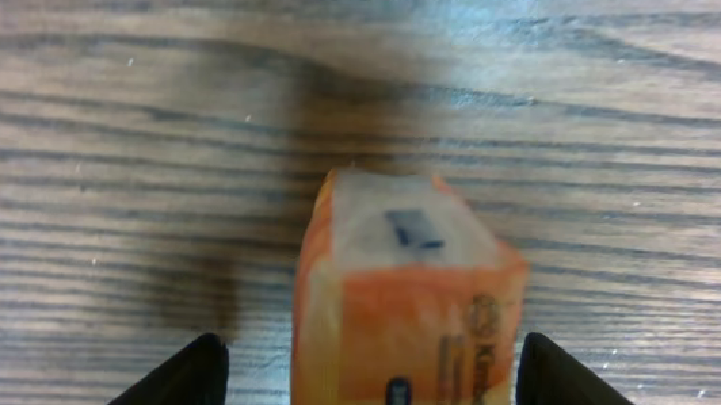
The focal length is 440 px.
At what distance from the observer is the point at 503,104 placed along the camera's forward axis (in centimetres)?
9.0

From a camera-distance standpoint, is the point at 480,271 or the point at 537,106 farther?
the point at 537,106

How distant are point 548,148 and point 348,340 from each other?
60mm

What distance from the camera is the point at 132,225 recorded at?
9.8 centimetres

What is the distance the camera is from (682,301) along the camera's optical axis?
10.1cm

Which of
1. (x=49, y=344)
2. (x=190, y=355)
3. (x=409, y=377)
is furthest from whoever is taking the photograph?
(x=49, y=344)

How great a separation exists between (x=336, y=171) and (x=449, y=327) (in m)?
0.043

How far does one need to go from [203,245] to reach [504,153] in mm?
69

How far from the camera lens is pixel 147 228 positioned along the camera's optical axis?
0.098 metres

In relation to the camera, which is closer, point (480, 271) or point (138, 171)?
point (480, 271)

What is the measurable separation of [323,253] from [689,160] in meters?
0.083

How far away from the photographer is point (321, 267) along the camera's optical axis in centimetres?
6.3

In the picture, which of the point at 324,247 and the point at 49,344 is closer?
the point at 324,247

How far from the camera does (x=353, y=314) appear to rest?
6.1 cm

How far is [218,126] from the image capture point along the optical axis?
9.2cm

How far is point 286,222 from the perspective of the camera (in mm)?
97

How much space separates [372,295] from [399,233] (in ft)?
0.044

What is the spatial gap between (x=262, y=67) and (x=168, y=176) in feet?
0.102

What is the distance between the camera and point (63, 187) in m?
0.096

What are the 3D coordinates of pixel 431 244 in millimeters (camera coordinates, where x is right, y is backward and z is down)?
(11, -68, 7)

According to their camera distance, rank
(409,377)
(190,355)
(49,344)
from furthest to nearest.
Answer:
1. (49,344)
2. (190,355)
3. (409,377)

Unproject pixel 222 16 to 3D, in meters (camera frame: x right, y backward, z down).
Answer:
(-0.027, -0.087, -0.037)

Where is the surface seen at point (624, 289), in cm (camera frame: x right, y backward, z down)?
(6.1, -10.0, 2.0)
